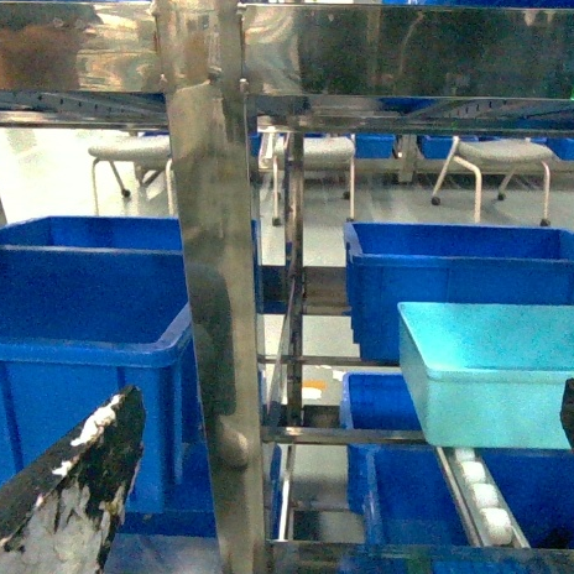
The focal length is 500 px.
1. What lateral and vertical jog brings the TCP onto the line toward the rack at (235,67) in inches?
1.6 to the left; 1.6 up
2. remaining gripper advance to the rack at (235,67) in inches?
6.4
